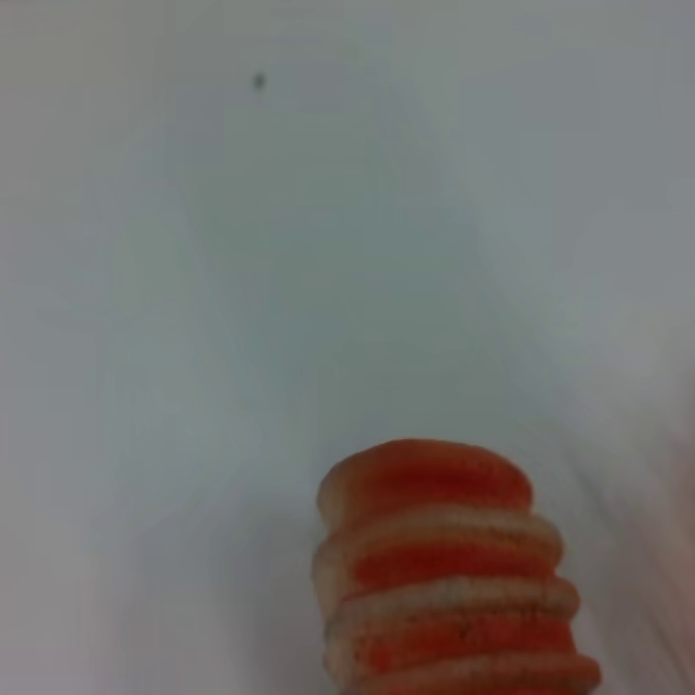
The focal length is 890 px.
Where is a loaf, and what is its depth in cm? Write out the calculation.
Position in the image: (447, 578)
Opposite edges: (312, 567), (557, 567)
Size in the image = 557 − 312 = 245 px
True size ≈ 5.7 cm
Depth = focal length × true size ÷ size in the image = 890 × 5.7 ÷ 245 = 20.7 cm
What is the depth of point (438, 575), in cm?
19.6
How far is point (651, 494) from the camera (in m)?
0.27
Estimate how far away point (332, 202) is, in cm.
29.8
